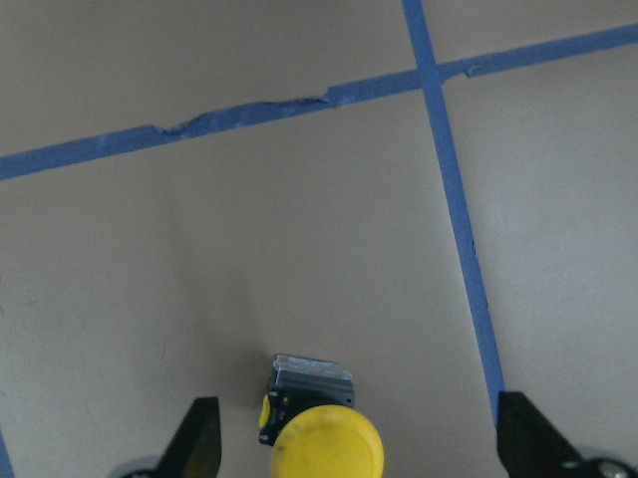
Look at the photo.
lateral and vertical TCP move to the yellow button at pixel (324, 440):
1.1cm left / 0.5cm down.
